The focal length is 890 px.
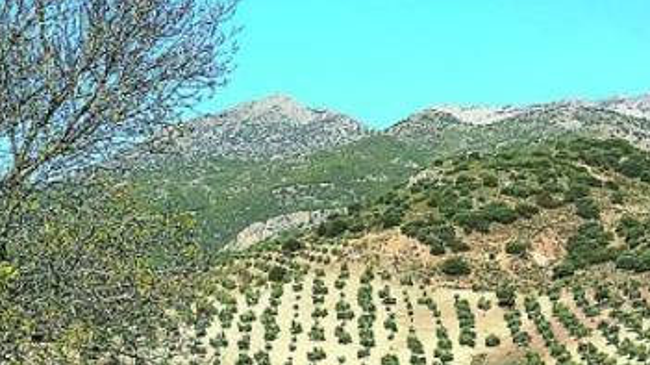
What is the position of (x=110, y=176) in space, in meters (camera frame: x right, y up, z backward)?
(-3.47, 0.09, -14.27)

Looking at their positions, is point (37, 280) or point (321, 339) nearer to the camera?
point (37, 280)

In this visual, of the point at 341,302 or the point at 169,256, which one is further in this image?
the point at 341,302

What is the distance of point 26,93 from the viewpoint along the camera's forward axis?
13787 millimetres

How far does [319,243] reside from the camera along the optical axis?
65040 millimetres

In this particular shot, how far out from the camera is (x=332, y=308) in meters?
52.1

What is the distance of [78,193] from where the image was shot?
1399 cm

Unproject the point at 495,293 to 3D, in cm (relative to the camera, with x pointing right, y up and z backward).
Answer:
(1013, -661, -5432)

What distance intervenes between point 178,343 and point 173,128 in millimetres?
3636

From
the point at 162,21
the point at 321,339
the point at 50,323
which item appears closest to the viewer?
the point at 50,323

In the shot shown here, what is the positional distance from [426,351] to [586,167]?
38939 millimetres

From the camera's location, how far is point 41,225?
13080mm

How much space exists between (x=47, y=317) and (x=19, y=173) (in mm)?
2468

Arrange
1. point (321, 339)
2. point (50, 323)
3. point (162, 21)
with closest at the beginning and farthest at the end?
point (50, 323) < point (162, 21) < point (321, 339)

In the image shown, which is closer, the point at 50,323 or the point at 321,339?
the point at 50,323

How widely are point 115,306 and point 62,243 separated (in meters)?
1.27

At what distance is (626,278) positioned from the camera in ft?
178

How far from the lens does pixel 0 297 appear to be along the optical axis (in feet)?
39.6

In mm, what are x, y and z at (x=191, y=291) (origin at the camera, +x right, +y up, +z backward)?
(-2120, -1725, -14135)

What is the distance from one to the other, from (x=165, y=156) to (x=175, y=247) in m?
2.32

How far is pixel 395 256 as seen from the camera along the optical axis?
60.5 meters

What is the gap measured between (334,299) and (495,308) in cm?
936

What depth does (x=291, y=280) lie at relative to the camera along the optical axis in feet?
187
